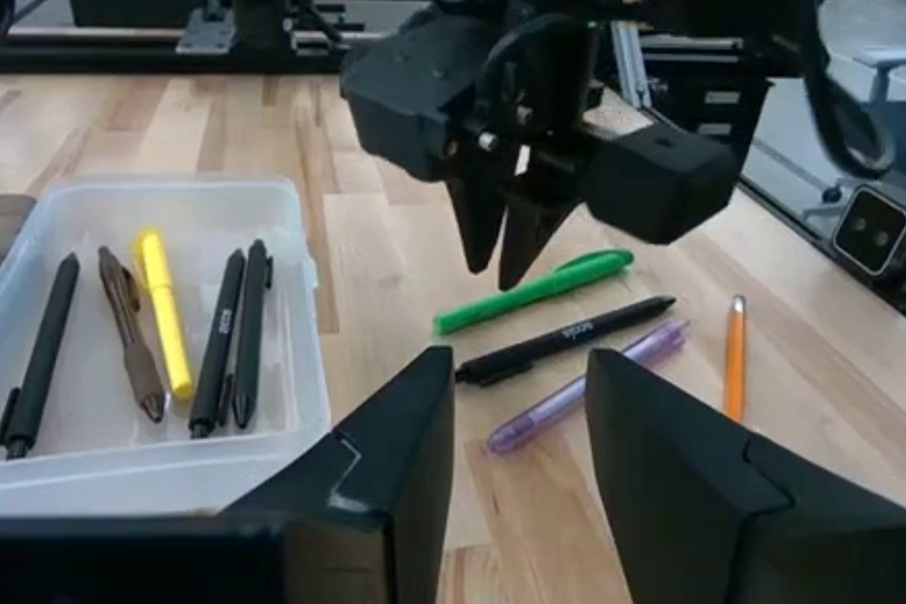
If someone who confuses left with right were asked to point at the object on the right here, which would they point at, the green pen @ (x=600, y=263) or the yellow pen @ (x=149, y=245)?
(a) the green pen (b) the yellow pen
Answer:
(b) the yellow pen
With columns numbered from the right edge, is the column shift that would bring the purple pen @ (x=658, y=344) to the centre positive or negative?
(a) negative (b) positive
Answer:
(b) positive
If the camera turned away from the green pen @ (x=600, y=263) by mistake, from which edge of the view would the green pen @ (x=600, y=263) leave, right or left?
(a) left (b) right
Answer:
(b) right
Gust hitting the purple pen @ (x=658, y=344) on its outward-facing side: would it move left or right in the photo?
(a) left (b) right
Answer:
(a) left
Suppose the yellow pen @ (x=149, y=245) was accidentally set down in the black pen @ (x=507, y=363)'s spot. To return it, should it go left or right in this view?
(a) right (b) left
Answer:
(b) left
